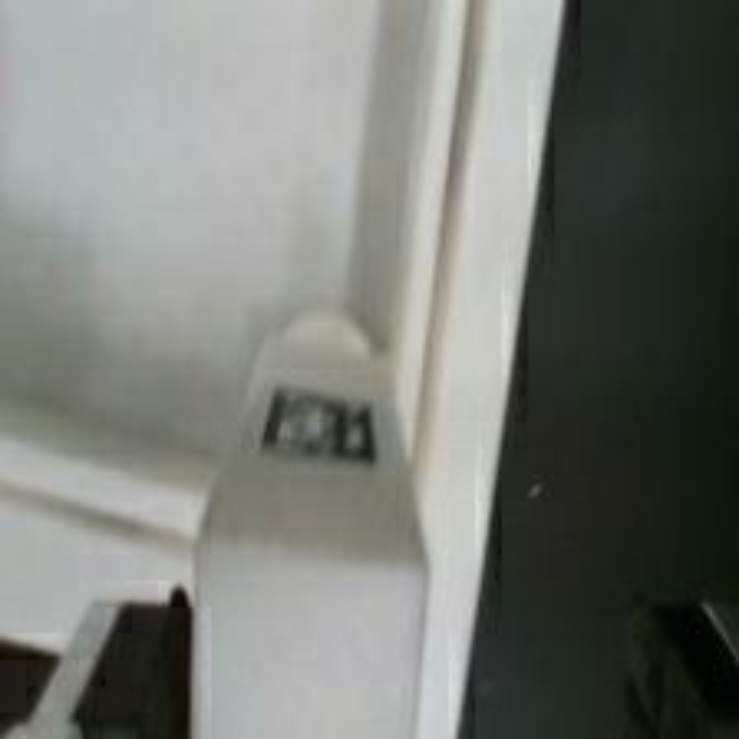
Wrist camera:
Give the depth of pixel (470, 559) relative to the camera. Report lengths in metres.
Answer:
Around 0.154 metres
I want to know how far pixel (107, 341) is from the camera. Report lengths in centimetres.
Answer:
Around 16.1 centimetres
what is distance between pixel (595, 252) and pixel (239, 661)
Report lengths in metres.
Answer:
Around 0.151 metres
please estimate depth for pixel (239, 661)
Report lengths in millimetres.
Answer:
Around 84 millimetres
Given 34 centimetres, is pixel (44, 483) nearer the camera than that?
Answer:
Yes
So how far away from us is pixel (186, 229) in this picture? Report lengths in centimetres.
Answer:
Around 16.3 centimetres
